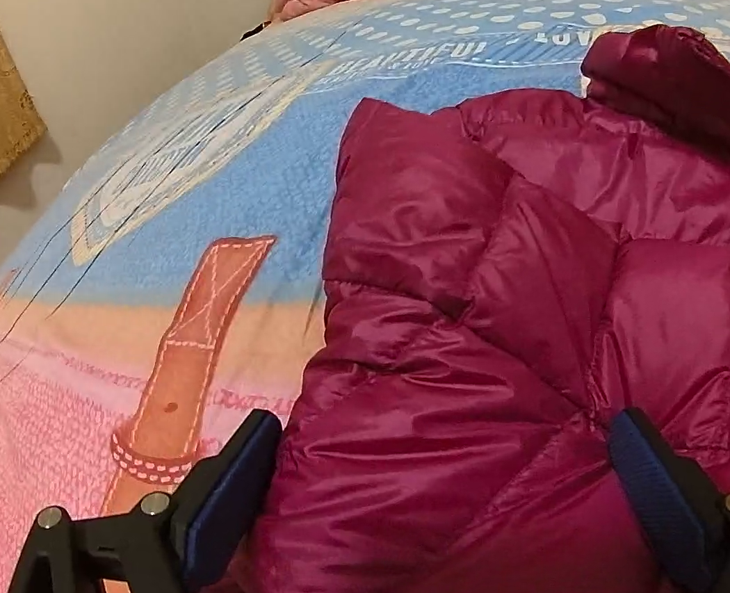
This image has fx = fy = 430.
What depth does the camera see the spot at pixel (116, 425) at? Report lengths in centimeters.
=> 17.6 cm
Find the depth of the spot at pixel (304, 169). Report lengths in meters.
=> 0.267 m
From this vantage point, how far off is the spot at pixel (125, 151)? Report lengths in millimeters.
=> 565 mm
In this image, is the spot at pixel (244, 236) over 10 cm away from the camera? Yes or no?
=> Yes
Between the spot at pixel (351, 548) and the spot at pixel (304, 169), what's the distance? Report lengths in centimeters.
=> 23.4 cm
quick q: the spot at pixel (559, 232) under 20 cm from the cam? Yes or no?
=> Yes
